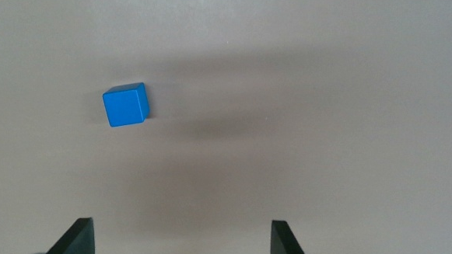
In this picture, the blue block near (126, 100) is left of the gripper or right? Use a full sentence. Relative to the end effector, the blue block near (126, 100) falls on the left.
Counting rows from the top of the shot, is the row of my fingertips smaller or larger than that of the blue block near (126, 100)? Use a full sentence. The row number is larger for the fingertips.
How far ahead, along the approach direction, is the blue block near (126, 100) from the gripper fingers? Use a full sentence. Looking down the gripper's axis, the fingertips are behind the blue block near (126, 100) by 26.0 cm.
